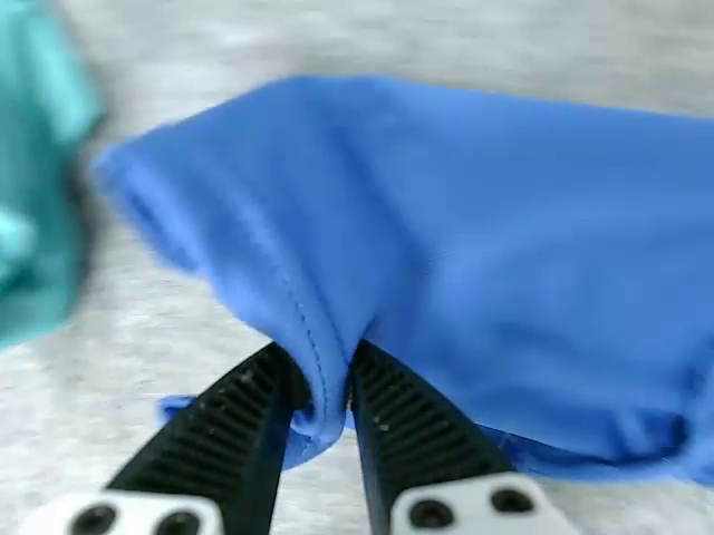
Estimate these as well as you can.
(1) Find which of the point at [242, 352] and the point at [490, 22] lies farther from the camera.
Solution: The point at [242, 352]
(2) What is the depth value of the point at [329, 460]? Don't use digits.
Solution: Twenty-two centimetres
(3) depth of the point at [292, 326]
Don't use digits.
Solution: Thirteen centimetres
